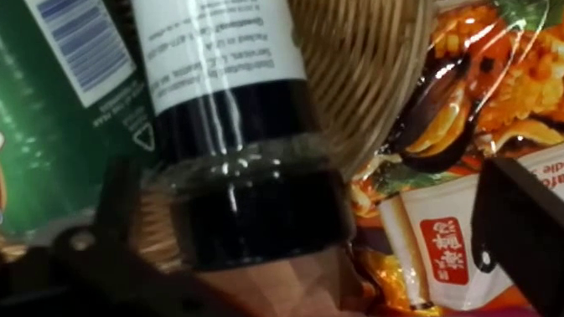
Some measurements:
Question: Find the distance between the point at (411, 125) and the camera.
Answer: 22.0 centimeters

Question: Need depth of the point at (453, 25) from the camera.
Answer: 21.5 centimeters

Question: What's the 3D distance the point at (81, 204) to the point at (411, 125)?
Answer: 11.5 centimeters

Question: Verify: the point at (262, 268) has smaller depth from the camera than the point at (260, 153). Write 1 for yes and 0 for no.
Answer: 0

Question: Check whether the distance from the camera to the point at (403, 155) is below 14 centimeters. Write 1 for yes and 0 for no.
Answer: 0

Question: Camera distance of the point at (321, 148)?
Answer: 16.5 centimeters

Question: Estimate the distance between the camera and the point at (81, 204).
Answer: 16.6 centimeters

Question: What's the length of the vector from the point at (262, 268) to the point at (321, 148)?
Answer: 12.4 centimeters

